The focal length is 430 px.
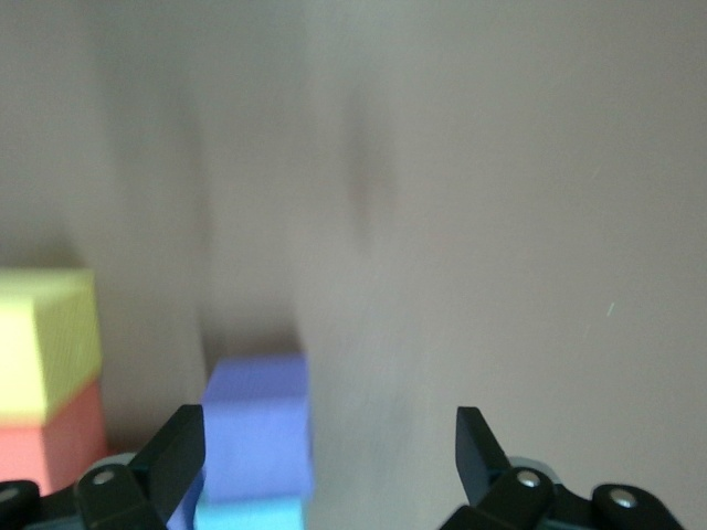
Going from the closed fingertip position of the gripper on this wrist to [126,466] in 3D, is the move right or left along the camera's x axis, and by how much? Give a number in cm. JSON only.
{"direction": "left", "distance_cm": 5.0}

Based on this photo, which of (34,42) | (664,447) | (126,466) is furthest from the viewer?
(664,447)

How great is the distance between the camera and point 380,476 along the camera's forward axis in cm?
31.1

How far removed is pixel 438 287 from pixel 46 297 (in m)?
0.229

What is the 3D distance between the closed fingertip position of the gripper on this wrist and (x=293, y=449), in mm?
67

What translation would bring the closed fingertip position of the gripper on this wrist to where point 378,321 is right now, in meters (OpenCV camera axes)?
(0.025, -0.028, 0.122)

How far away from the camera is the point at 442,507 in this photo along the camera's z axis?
0.321 m

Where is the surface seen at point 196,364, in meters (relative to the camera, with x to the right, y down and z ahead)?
(-0.106, 0.063, 0.281)

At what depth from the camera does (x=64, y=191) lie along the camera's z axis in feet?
0.826

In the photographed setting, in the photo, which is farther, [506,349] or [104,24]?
[506,349]

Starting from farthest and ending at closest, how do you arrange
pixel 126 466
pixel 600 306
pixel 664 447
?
pixel 664 447
pixel 600 306
pixel 126 466

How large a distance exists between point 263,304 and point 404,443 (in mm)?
143

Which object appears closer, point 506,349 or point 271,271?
point 271,271

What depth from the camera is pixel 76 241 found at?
0.848 ft

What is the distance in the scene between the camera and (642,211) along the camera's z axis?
0.286 m

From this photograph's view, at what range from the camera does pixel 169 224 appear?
261mm

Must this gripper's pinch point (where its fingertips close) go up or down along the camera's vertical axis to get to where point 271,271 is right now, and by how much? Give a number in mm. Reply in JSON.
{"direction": "up", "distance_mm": 61}

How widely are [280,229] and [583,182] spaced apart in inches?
7.85

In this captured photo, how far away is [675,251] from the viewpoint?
0.966 ft

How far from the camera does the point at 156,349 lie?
0.908 feet

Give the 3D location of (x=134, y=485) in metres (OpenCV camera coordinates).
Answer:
(-0.053, 0.051, 0.101)

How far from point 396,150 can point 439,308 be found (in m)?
0.107

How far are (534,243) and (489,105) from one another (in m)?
0.094

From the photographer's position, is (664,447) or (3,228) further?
(664,447)

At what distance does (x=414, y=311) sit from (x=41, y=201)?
23.9 cm

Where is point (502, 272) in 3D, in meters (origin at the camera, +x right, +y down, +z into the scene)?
(0.097, 0.002, 0.286)

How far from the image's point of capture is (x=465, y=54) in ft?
0.839
